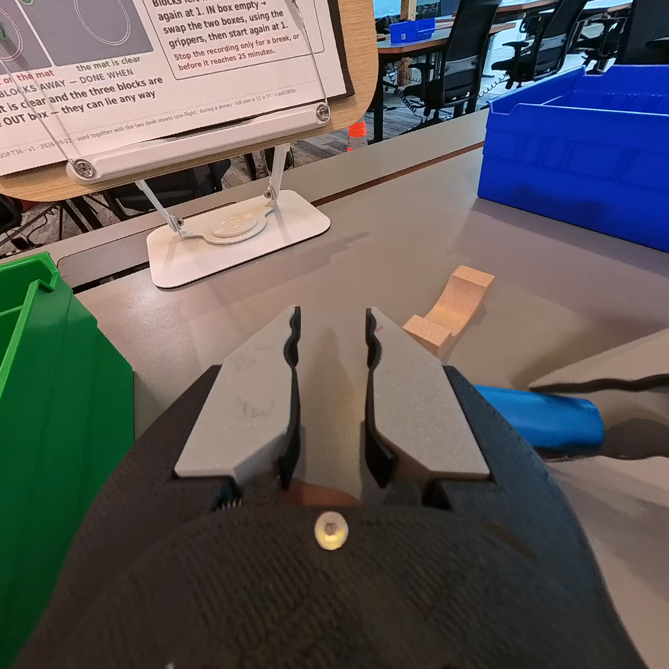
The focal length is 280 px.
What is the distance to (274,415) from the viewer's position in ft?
0.250

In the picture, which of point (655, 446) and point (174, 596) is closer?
point (174, 596)

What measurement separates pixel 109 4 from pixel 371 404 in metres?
0.302

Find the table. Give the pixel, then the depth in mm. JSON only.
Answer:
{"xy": [398, 253], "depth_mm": 311}

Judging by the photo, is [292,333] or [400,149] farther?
[400,149]

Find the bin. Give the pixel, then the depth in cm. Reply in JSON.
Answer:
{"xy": [54, 362], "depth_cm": 13.8}

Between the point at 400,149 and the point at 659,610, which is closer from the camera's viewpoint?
the point at 659,610

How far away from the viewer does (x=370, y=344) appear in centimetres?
11.2

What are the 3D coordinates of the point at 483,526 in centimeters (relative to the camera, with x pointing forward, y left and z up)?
(5.3, -2.8, -3.6)

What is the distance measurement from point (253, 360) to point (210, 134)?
21.7 cm

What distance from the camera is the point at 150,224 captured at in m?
0.431

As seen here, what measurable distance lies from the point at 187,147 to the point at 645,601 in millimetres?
369

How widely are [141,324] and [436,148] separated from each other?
1.842 feet

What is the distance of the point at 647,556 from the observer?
0.424 ft

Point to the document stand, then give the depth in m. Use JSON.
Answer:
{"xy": [239, 235], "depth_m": 0.359}

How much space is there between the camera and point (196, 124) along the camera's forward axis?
0.730 feet

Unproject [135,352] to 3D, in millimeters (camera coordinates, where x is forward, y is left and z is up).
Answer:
(251, 178, -16)

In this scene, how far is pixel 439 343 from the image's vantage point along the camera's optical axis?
0.186 metres

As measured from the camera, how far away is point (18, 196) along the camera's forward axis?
0.677 feet

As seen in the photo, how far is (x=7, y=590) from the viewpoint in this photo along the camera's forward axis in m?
0.081
